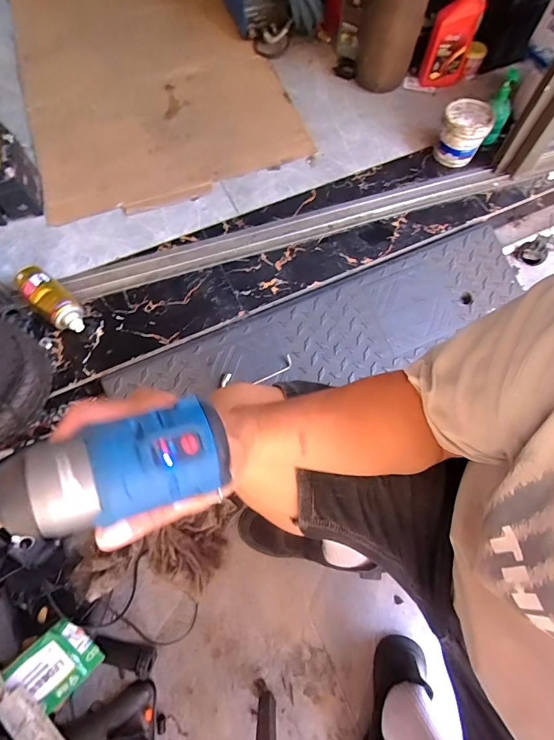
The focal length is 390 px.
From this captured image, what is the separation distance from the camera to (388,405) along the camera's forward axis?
37.3 cm

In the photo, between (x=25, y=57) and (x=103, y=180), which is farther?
(x=25, y=57)

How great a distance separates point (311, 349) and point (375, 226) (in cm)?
36.7

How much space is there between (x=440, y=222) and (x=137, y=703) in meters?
1.19

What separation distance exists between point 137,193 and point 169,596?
3.140 feet

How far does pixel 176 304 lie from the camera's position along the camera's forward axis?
0.88 meters

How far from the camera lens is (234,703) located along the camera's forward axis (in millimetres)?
681

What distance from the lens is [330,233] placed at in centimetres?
95.5

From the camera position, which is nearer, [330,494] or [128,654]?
[330,494]

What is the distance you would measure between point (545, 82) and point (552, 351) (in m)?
0.99

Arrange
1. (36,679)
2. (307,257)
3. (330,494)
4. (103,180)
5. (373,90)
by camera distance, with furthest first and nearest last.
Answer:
(373,90), (103,180), (307,257), (36,679), (330,494)

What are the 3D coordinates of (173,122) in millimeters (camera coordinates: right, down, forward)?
(-303, -720, 1130)

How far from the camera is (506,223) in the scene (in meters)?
1.08

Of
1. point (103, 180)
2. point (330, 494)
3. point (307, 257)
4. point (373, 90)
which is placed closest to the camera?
point (330, 494)

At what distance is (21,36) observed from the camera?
4.096 ft

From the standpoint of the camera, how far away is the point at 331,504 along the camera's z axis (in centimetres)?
42.3

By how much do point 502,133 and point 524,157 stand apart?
131 mm

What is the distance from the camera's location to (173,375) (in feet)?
2.73

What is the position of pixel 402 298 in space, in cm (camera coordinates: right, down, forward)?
(30.2, -17.1, 93.3)

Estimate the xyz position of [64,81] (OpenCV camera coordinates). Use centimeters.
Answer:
(-61.8, -83.6, 112.5)

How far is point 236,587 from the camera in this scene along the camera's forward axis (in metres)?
0.75

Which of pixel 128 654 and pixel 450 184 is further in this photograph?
pixel 450 184

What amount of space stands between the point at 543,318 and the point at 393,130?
1089 millimetres
